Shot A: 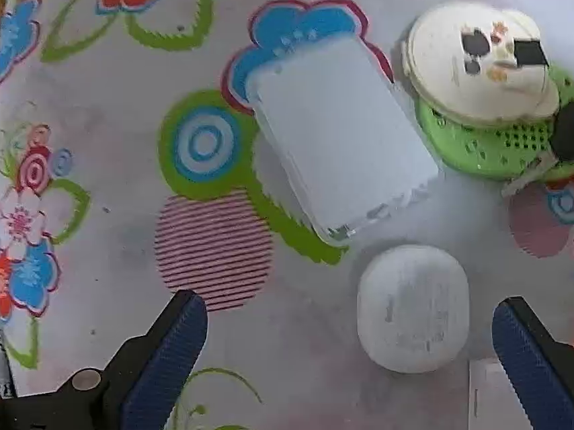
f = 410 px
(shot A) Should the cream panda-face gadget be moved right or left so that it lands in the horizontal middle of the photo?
Left.

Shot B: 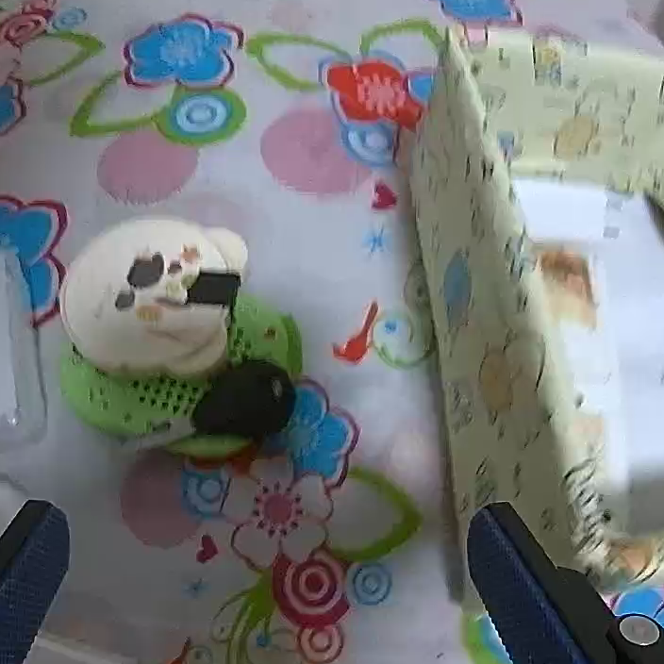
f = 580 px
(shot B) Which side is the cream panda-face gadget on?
Left.

